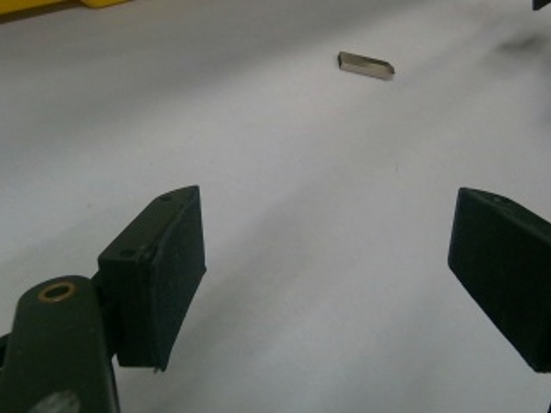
Depth estimate for the surface at (400, 391), please.
(1) 9.5cm
(2) 6.3cm
(3) 14.2cm

(3) 14.2cm

For the log: distance between the surface at (400, 391) and the surface at (92, 124)?
(1) 28.2cm
(2) 16.9cm

(2) 16.9cm

Say whether the surface at (284, 110) is located less than 9.2cm from the camera that shot this.
(1) No
(2) Yes

(1) No

Compare the depth of the surface at (92, 124) and the surface at (217, 381). Which is farther?
(1) the surface at (217, 381)
(2) the surface at (92, 124)

(2) the surface at (92, 124)

In this image, is the surface at (433, 331) over 30cm away from the camera?
(1) No
(2) Yes

(1) No

How far off is the surface at (24, 217) from the surface at (433, 331)?
(1) 9.0cm
(2) 16.8cm
(3) 2.6cm
(4) 4.8cm

(2) 16.8cm

